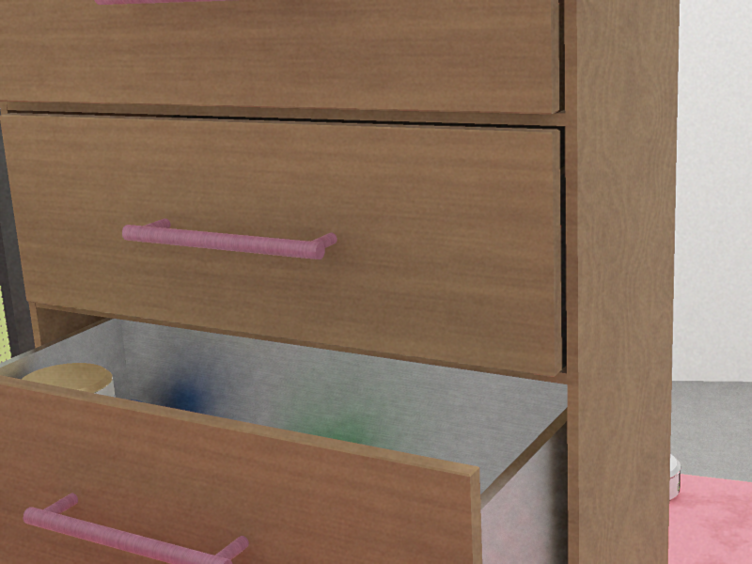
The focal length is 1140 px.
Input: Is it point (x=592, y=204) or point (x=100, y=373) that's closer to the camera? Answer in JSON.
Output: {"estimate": "point (x=592, y=204)"}
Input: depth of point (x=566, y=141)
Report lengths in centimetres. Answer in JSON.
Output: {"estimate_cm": 65.9}
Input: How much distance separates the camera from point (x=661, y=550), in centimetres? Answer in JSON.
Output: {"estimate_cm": 91.4}
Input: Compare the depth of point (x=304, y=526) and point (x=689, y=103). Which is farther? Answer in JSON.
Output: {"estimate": "point (x=689, y=103)"}
